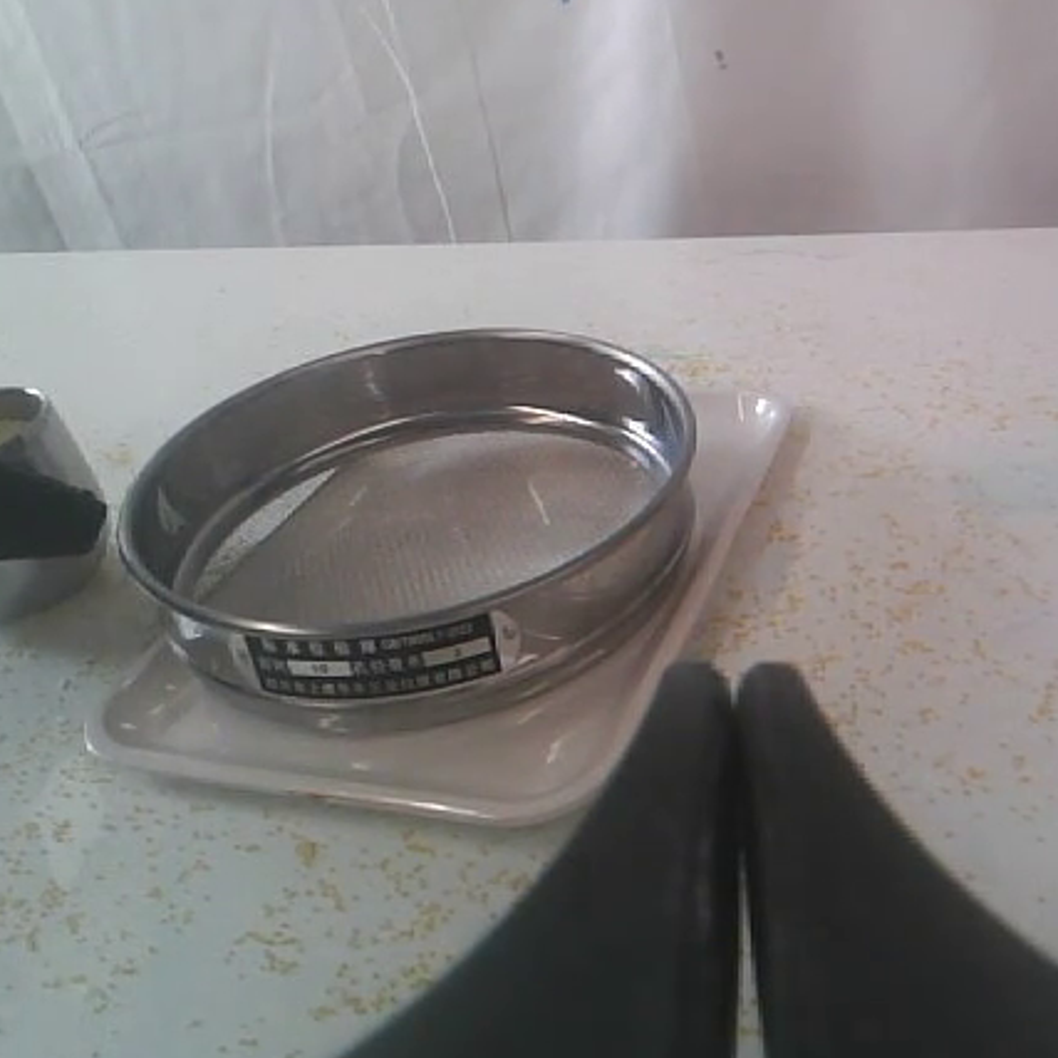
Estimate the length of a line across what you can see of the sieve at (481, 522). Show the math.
Actual size: about 20.1 cm
Endpoints: (120, 522), (692, 522)
Apparent size = 692 - 120 = 572 px
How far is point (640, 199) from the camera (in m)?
0.805
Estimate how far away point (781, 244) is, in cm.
72.8
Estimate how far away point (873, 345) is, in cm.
59.5
